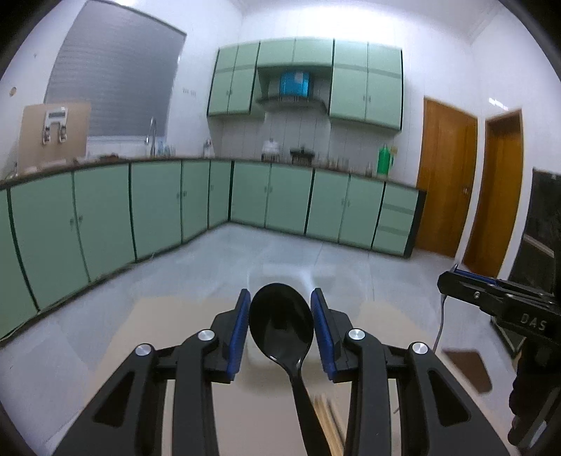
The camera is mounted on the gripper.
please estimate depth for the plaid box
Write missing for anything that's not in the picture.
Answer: missing
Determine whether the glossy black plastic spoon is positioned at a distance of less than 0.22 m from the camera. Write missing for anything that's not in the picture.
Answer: Yep.
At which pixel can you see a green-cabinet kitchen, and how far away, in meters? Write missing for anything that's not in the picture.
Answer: column 158, row 196, 1.40 m
